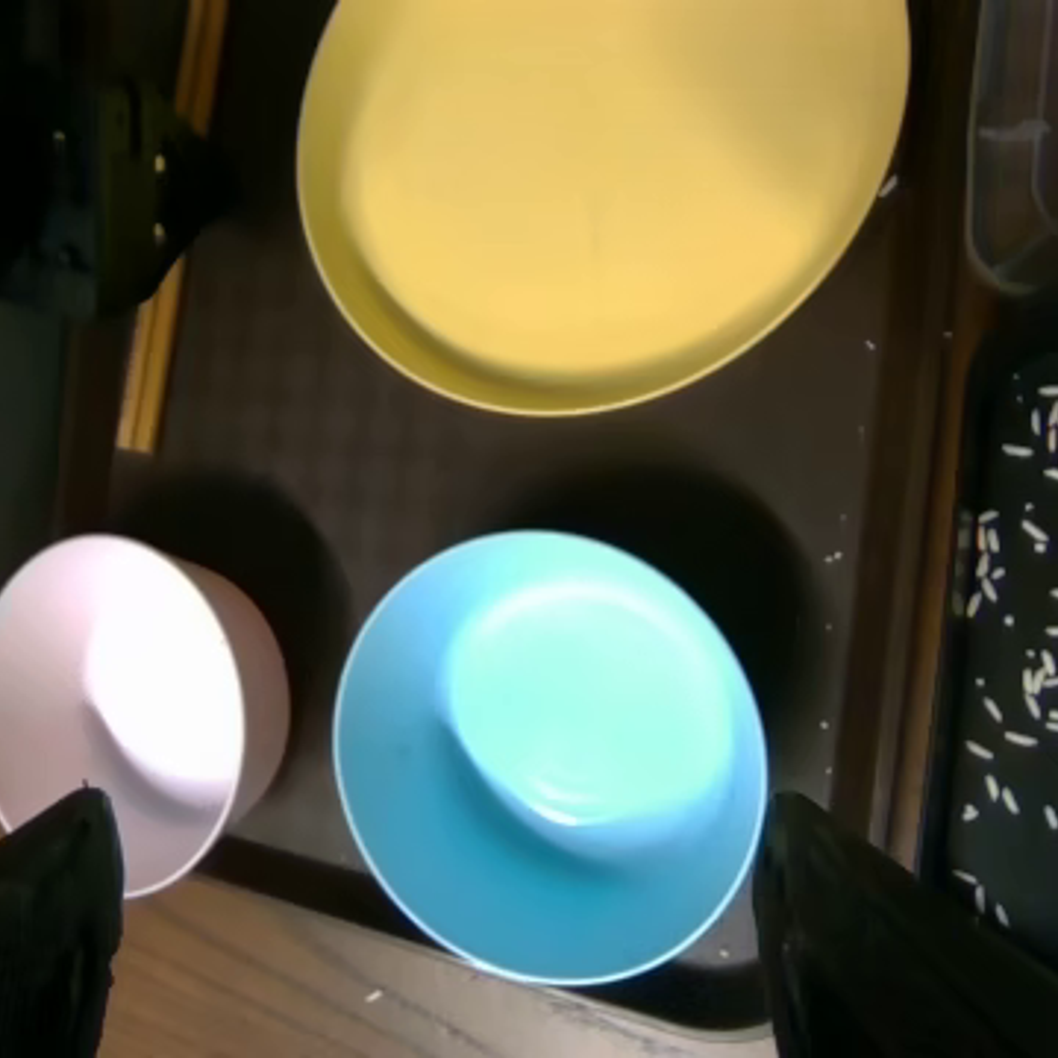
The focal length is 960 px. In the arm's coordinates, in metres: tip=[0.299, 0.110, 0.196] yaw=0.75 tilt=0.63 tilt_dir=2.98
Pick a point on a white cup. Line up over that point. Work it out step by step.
White cup: at (130, 692)
Going straight down, the gripper lands at: (708, 685)
Error right in the picture ≈ -0.215 m
Error up in the picture ≈ -0.014 m
Picture right, in the arm's axes = (cos(yaw), sin(yaw)) = (cos(0.75), sin(0.75)) = (0.732, 0.682)
Picture up, in the arm's axes = (-sin(yaw), cos(yaw)) = (-0.682, 0.732)
Move = error right × picture right + error up × picture up = -0.215 × (0.732, 0.682) + (-0.014) × (-0.682, 0.732) = (-0.148, -0.157) m
New position = tip + move = (0.299, 0.110) + (-0.148, -0.157) = (0.151, -0.047) m
Distance to move = √((-0.148)² + (-0.157)²) = 0.216 m
Lined up before moving (within 0.02 m)? 0.216 ≥ 0.02, so no
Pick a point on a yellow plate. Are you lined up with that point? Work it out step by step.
Yellow plate: at (595, 163)
Going straight down, the gripper lands at: (708, 685)
Error right in the picture ≈ -0.033 m
Error up in the picture ≈ 0.159 m
Picture right, in the arm's axes = (cos(yaw), sin(yaw)) = (cos(0.75), sin(0.75)) = (0.732, 0.682)
Picture up, in the arm's axes = (-sin(yaw), cos(yaw)) = (-0.682, 0.732)
Move = error right × picture right + error up × picture up = -0.033 × (0.732, 0.682) + 0.159 × (-0.682, 0.732) = (-0.133, 0.094) m
New position = tip + move = (0.299, 0.110) + (-0.133, 0.094) = (0.166, 0.204) m
Distance to move = √((-0.133)² + 0.094²) = 0.163 m
Lined up (within 0.02 m)? 0.163 ≥ 0.02, so no
